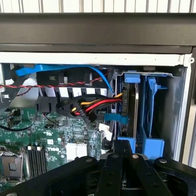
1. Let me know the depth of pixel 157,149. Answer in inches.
~7.2 in
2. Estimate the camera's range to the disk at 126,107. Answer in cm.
~18.0 cm
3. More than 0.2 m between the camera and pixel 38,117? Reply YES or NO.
YES
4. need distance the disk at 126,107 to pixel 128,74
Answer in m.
~0.037 m
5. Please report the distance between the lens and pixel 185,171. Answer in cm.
~8.6 cm
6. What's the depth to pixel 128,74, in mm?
~171 mm
